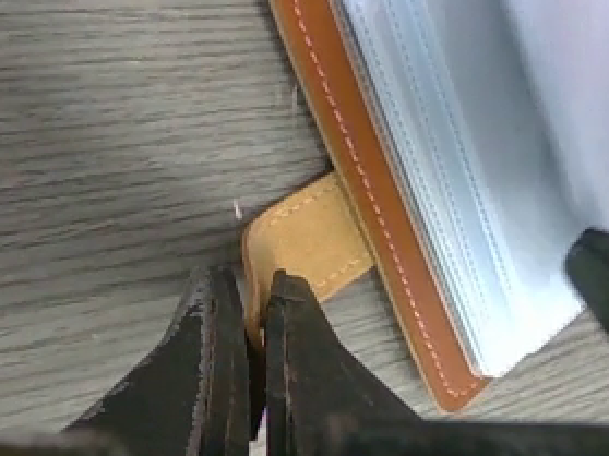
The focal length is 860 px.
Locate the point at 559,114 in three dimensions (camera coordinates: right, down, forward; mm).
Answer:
(45, -20, 152)

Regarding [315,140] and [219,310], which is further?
[315,140]

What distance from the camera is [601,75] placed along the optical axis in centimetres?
15.5

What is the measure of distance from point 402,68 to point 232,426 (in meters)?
0.078

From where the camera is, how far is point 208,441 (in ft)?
0.259

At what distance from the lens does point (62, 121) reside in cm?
13.1

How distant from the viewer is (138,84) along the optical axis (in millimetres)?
136

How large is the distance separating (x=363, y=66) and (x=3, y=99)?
0.196 feet

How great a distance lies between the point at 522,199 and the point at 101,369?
0.280ft

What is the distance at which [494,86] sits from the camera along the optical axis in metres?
0.157

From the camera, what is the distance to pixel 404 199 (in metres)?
0.161

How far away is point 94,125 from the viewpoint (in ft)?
0.441

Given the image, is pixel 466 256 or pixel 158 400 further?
pixel 466 256

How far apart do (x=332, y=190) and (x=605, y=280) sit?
0.164 ft

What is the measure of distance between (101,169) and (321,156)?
4.2 centimetres

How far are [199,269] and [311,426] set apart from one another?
63 mm

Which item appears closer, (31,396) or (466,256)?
(31,396)

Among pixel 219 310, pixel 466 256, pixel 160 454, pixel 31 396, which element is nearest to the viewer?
pixel 160 454

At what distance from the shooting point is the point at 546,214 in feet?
0.564

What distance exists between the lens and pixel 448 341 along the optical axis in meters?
0.177

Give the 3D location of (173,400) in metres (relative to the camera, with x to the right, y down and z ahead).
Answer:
(-0.014, 0.018, 0.089)

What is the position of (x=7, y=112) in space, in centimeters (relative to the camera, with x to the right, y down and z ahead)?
(-4.5, -1.7, 12.7)

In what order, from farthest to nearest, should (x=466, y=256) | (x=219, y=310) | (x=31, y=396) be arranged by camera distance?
(x=466, y=256), (x=31, y=396), (x=219, y=310)
